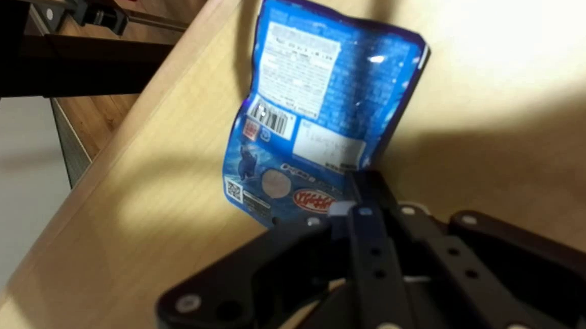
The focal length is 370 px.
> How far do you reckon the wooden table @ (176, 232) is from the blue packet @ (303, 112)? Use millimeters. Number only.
146
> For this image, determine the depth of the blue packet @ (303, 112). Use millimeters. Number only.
177
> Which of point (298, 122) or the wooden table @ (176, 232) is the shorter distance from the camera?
point (298, 122)
